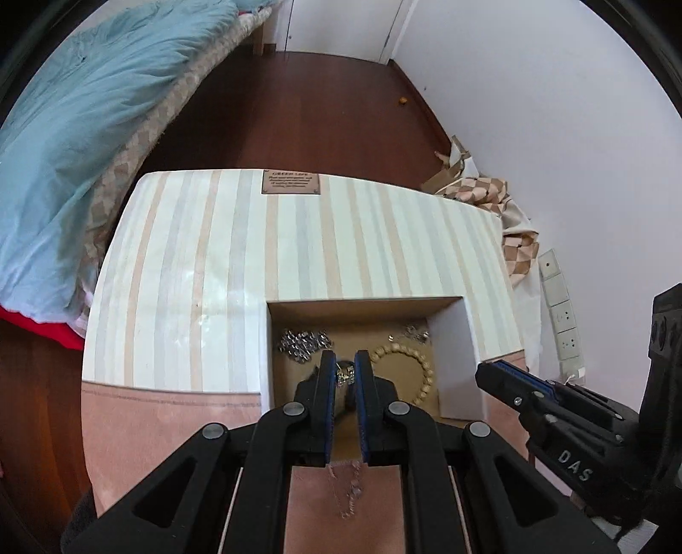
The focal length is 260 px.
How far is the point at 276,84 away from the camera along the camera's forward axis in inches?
45.53

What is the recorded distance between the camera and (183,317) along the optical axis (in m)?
0.229

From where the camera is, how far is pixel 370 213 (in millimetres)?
325

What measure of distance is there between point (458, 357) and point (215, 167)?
3.335 feet

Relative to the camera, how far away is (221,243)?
0.267 meters

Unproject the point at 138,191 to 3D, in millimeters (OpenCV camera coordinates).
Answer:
(-285, -135, 263)

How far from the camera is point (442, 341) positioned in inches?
10.02

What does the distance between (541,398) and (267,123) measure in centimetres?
129.1

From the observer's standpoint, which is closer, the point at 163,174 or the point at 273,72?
the point at 163,174

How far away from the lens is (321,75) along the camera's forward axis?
128.8cm

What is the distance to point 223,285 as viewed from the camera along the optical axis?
0.251 m

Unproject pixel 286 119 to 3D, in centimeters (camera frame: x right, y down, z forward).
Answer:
(-26.4, -79.9, 102.7)

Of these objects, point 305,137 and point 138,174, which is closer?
point 138,174

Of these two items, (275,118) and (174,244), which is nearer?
(174,244)

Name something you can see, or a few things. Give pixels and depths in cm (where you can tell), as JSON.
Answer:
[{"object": "open white cardboard box", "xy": [453, 341], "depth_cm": 23.7}, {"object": "silver chain", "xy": [353, 491]}, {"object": "pink mat", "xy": [162, 426], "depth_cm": 18.4}, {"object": "blue blanket", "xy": [64, 128]}, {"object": "striped cloth", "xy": [213, 264], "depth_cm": 25.6}, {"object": "wooden bead bracelet", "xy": [423, 362]}]

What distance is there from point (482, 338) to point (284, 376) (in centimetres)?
24.2

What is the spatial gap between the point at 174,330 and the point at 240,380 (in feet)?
0.281

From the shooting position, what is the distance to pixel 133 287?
8.80 inches
